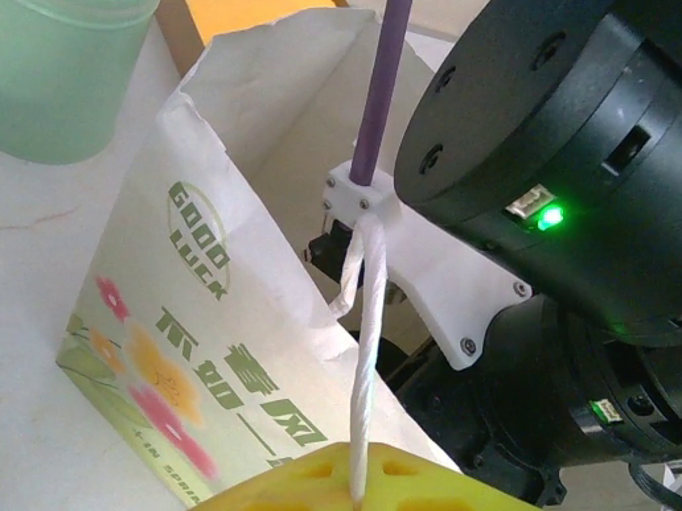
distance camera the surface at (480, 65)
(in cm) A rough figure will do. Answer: I'd say 10 cm.
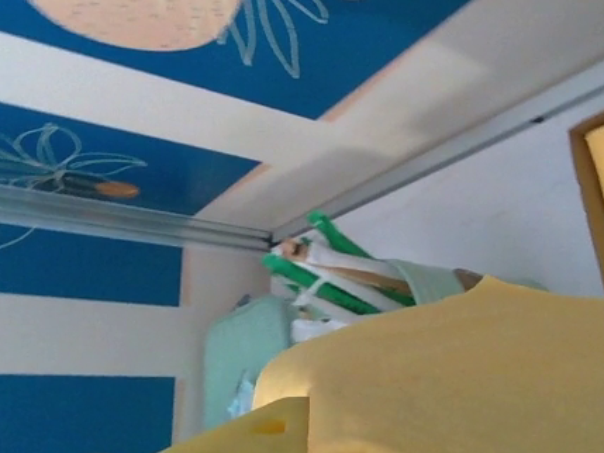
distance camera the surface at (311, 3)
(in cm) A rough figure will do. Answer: I'd say 41 cm.
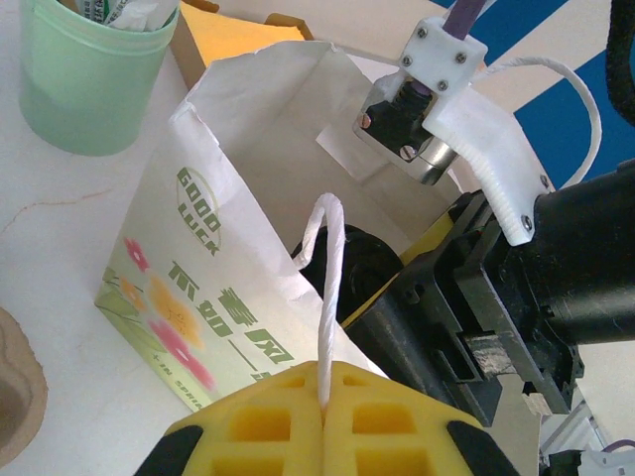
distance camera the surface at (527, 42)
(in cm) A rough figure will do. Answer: I'd say 72 cm.
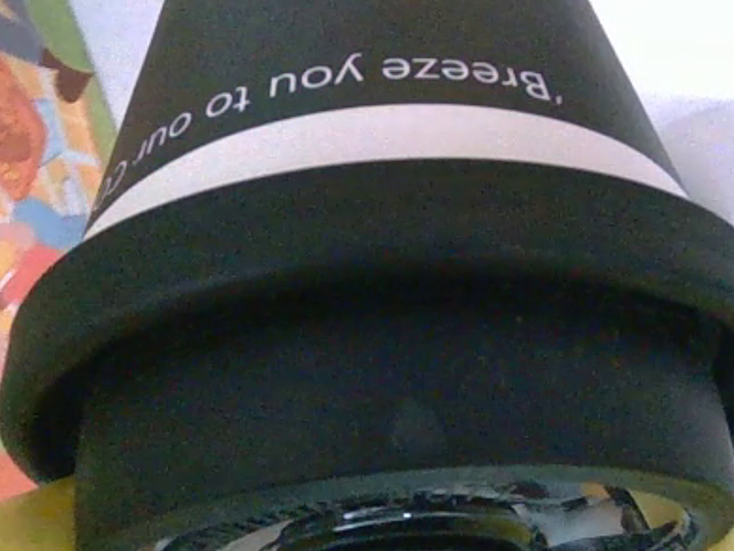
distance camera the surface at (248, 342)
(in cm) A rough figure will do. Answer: I'd say 6 cm.
